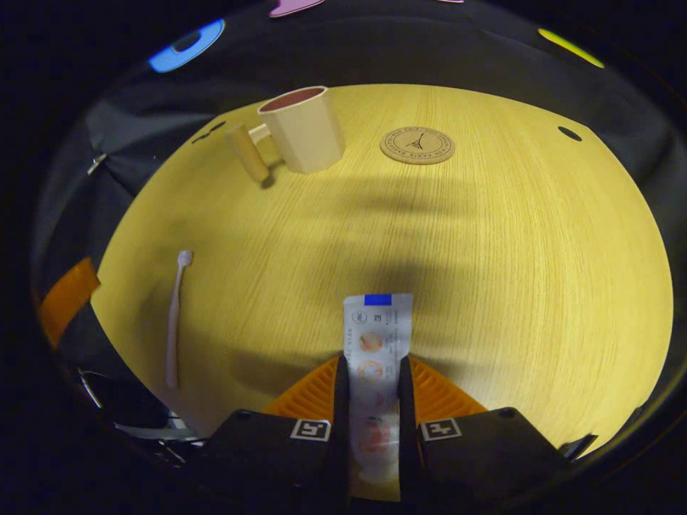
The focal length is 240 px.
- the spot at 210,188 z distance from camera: 0.308 meters
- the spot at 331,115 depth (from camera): 0.205 meters
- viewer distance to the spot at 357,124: 0.304 meters
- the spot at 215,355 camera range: 0.178 meters
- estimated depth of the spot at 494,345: 0.130 meters
